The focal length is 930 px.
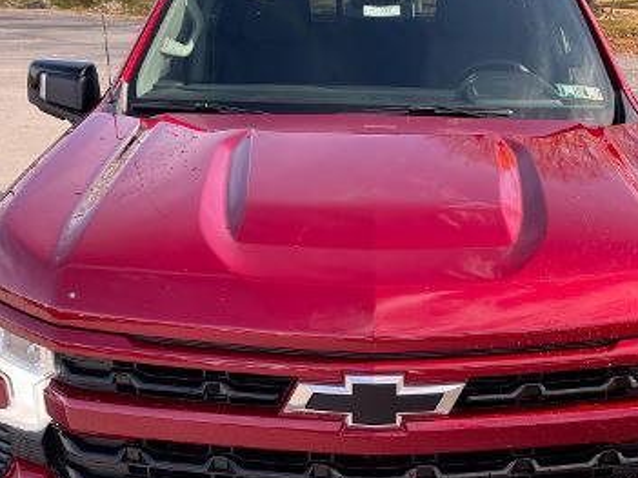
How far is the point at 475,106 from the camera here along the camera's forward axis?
3086mm

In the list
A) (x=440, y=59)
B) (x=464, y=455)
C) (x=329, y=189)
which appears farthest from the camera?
(x=440, y=59)

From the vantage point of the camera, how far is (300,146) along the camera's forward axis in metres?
2.56

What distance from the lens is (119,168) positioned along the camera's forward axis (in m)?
2.51

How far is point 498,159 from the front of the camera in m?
2.47

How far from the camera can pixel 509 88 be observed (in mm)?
3210

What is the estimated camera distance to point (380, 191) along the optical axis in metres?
2.21

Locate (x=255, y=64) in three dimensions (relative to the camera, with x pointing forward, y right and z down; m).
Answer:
(3.36, -0.22, -0.61)

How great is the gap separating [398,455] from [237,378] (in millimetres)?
358

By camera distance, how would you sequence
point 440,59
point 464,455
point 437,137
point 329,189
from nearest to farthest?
point 464,455 < point 329,189 < point 437,137 < point 440,59

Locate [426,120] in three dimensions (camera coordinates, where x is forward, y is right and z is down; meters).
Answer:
(2.90, 0.33, -0.36)

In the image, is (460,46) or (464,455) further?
(460,46)

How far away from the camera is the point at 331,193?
2207 mm

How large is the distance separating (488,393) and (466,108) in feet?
4.72

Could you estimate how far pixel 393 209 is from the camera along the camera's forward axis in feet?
6.93

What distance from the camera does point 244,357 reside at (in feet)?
5.99

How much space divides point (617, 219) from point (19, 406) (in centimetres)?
138

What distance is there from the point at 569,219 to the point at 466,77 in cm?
128

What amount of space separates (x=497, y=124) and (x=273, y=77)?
0.83 metres

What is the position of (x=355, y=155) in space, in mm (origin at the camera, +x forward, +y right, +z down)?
(2467, 97, -218)

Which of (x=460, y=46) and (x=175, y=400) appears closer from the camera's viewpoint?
(x=175, y=400)

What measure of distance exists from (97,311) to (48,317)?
4.7 inches
